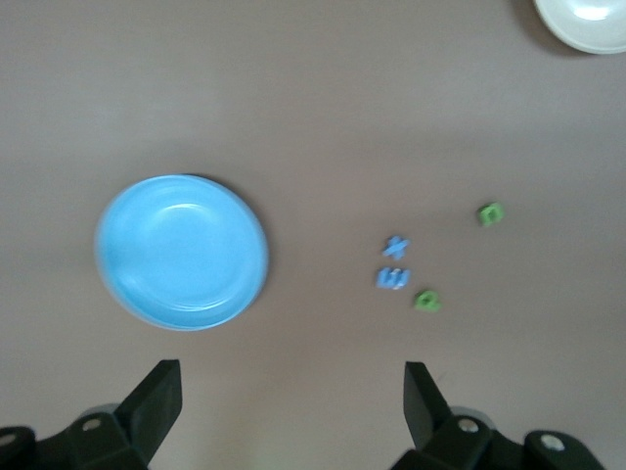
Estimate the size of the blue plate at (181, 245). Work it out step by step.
Actual span ≈ 20.0 cm
Edge pixels: (122, 193), (241, 312)
Apparent span = √((241 - 122)² + (312 - 193)²) = 168 px
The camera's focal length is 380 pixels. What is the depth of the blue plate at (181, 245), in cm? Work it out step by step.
Distance = focal length × actual span / apparent span = 380 × 20.0 / 168 = 45.2 cm
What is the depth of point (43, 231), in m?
0.466
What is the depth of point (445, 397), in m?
0.566
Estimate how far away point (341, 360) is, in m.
0.539
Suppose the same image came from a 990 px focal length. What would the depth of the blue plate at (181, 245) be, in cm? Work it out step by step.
Distance = focal length × actual span / apparent span = 990 × 20.0 / 168 = 117.9 cm
